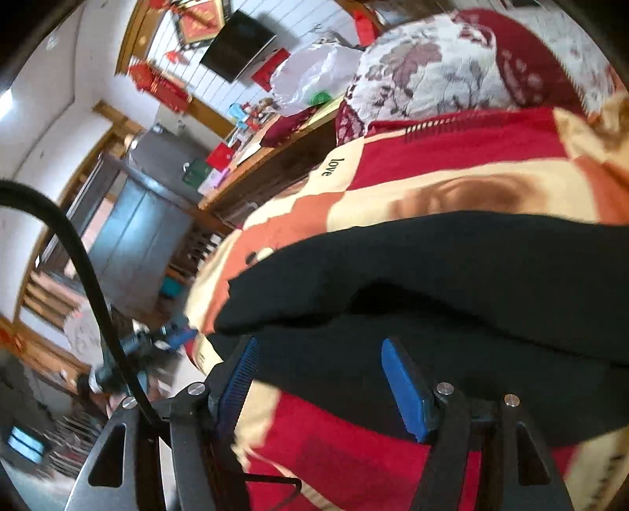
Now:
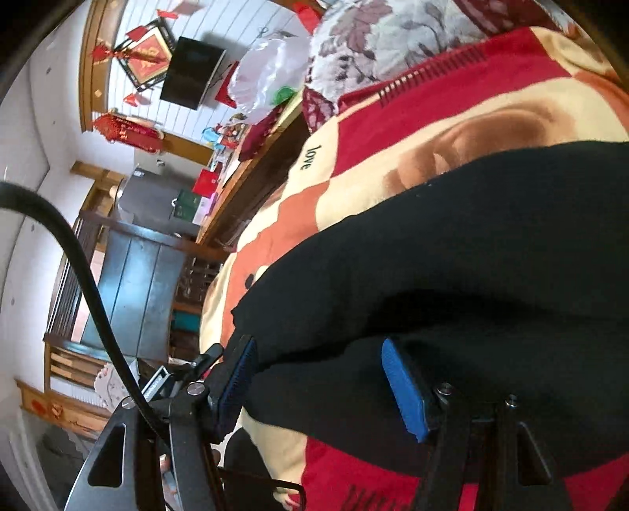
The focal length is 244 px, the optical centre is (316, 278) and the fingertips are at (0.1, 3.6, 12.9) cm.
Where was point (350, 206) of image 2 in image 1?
[357, 218]
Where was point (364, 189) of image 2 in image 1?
[371, 208]
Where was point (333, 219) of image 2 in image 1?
[341, 225]
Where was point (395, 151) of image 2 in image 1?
[404, 184]
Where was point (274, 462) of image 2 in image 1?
[242, 416]
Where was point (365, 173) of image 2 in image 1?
[375, 196]
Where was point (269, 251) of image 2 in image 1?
[275, 237]
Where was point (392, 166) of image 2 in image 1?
[398, 196]
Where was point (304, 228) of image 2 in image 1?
[314, 226]
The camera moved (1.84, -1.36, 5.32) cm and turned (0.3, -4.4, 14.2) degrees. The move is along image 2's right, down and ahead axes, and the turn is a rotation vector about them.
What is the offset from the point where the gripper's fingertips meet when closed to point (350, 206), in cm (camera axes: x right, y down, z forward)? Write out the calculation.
Match in image 1: (357, 218)
Lens distortion: small
Corrected for the turn = (357, 218) rotated by (-0.3, 4.4, -14.2) degrees = (360, 208)
Disparity in x = 360 - 350 = 10 px
Pixels from centre = 360 - 316 = 44 px
Depth = (focal length × move right - pixels from centre × move ahead) / disparity = (244 × 1.84 - 44 × 5.32) / 10 = (448.96 - 234.08) / 10 = 214.88 / 10 = 21.5 cm
Right of the camera ≈ 3.1 cm
Down from the camera ≈ -6.7 cm
Offset = (right, down, depth) - fingertips = (3.1, -6.7, 21.5) - (0.1, 3.6, 12.9) = (3.0, -10.3, 8.6) cm
Between the fingers? no
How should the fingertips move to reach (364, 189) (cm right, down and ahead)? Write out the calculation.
Match in image 1: (371, 208)
Lens distortion: small
Corrected for the turn = (371, 208) rotated by (-0.3, 4.4, -14.2) degrees = (372, 194)
Disparity in x = 372 - 364 = 8 px, too small to triangulate
Estimated depth ≈ 20.5 cm
Right of the camera ≈ 4.3 cm
Down from the camera ≈ -8.1 cm
Offset = (right, down, depth) - fingertips = (4.3, -8.1, 20.5) - (0.1, 3.6, 12.9) = (4.2, -11.7, 7.6) cm
Between the fingers? no
